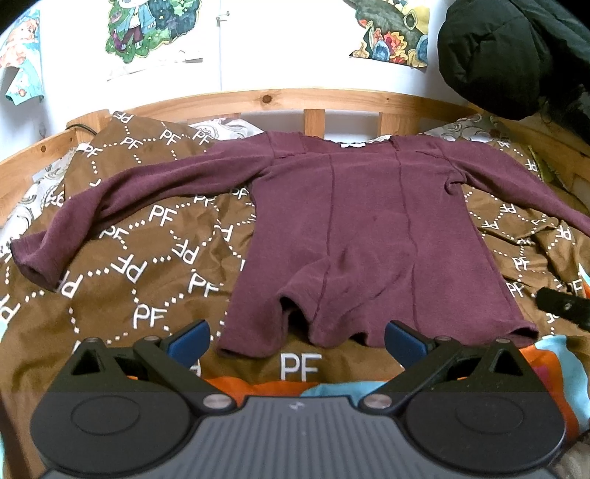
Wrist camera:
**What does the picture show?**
A maroon long-sleeved top is spread over a brown patterned blanket on a bed with a wooden rail, with a gripper in the foreground.

**Is the spot at <261, 203> out past 16 centimeters from the camera? Yes or no?**
yes

**For this image, determine the depth of the wooden bed rail seen at <280, 101>. Round it.**
approximately 53 centimeters

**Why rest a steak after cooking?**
So it keeps its juices.

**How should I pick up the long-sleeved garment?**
Gently grip the fabric at the shoulders.

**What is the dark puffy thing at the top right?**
It looks like a bundled-up padded jacket.

**How far into the scene is the brown blanket seen at <148, 265>, counting from the camera? Round it.**
approximately 26 centimeters

